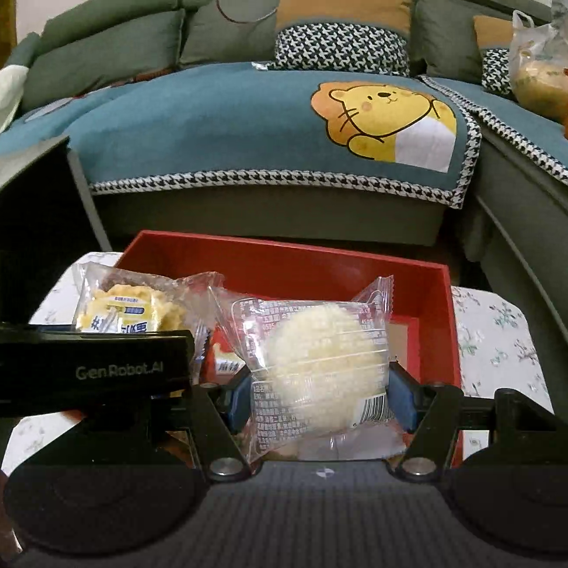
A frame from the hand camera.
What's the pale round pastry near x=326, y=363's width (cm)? 4.7 cm
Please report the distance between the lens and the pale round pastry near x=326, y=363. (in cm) 13.0 cm
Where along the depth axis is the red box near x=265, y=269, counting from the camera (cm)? 28.5 cm
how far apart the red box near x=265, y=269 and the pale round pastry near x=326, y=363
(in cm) 17.1 cm
